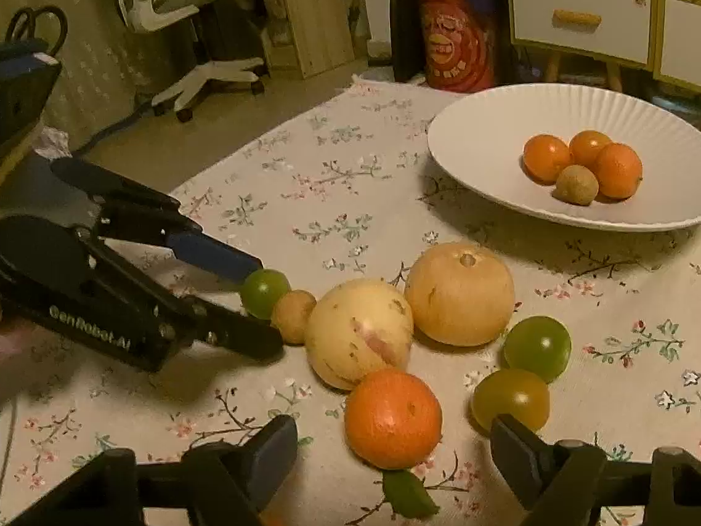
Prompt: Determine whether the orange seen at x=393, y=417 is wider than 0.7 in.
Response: yes

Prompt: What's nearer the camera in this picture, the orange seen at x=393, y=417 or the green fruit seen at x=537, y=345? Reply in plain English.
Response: The orange is nearer.

